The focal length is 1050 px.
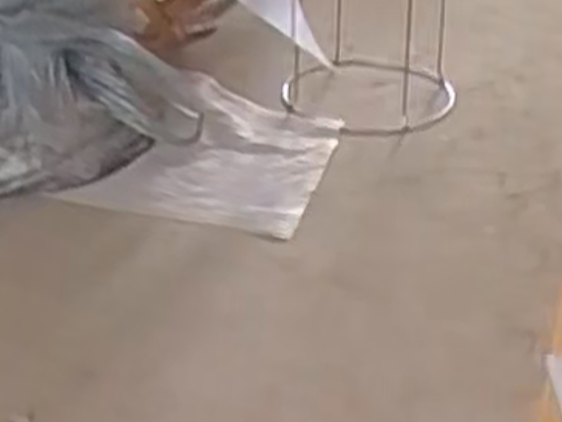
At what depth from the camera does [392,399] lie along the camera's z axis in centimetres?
133.4

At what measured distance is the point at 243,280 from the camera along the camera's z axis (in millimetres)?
1561

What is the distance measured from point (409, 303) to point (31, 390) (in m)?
0.541

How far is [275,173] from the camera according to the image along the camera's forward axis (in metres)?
1.798

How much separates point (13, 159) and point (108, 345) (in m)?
0.392

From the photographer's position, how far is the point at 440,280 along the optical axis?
157.4 centimetres

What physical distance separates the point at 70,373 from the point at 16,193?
405mm

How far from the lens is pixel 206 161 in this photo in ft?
6.104

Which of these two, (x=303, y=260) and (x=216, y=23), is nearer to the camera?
(x=303, y=260)

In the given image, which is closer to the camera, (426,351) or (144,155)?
(426,351)

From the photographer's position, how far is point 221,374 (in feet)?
4.484

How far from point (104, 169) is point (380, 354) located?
61.3 centimetres

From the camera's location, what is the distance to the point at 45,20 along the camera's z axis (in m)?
1.670

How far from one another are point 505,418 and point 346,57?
110.8cm

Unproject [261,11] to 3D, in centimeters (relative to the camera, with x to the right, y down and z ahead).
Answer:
(-3.3, -35.8, 190.5)

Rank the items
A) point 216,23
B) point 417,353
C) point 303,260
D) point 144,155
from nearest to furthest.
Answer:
point 417,353 → point 303,260 → point 144,155 → point 216,23

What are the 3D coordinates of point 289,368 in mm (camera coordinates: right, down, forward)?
(12, 203, 1360)

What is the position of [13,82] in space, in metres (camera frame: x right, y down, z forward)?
(-0.414, -0.199, 1.692)

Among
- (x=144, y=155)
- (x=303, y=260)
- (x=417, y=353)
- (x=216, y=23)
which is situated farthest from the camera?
(x=216, y=23)

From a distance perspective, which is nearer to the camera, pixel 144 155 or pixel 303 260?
pixel 303 260

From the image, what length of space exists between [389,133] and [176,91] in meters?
0.395

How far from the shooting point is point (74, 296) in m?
1.542

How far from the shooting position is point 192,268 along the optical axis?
1.609 metres
